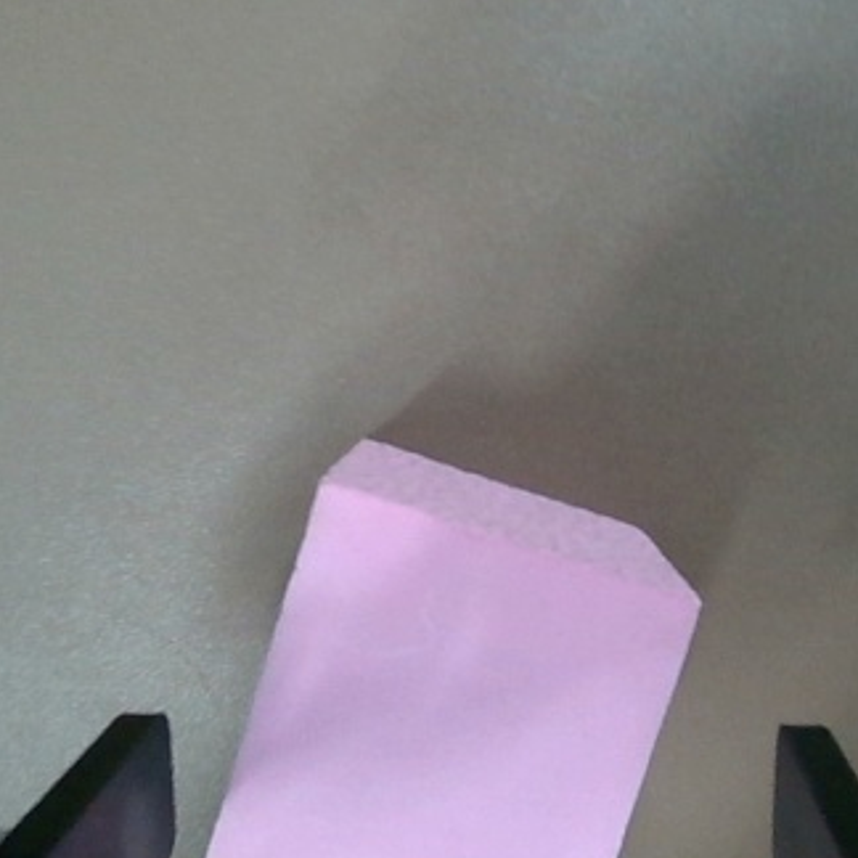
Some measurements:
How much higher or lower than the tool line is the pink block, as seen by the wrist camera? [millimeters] 26 mm up
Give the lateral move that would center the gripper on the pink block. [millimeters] 2 mm right
